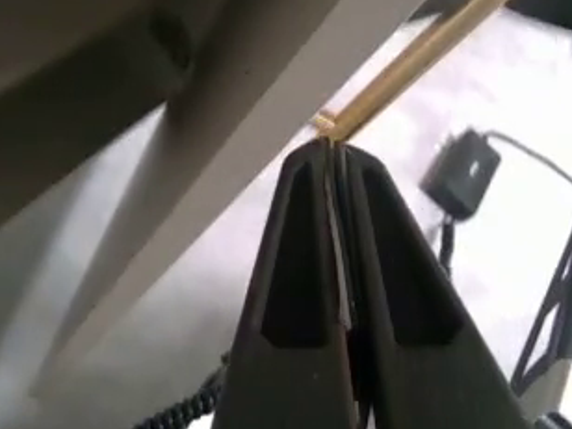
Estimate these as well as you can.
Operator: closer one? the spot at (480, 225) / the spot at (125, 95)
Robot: That's the spot at (125, 95).
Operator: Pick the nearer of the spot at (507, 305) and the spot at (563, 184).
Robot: That would be the spot at (507, 305).
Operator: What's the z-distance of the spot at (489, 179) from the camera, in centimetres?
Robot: It's about 116.6 centimeters away.
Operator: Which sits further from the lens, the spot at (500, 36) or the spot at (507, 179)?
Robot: The farther one is the spot at (500, 36).
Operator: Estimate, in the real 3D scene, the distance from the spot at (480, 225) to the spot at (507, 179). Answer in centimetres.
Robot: roughly 17.5 centimeters
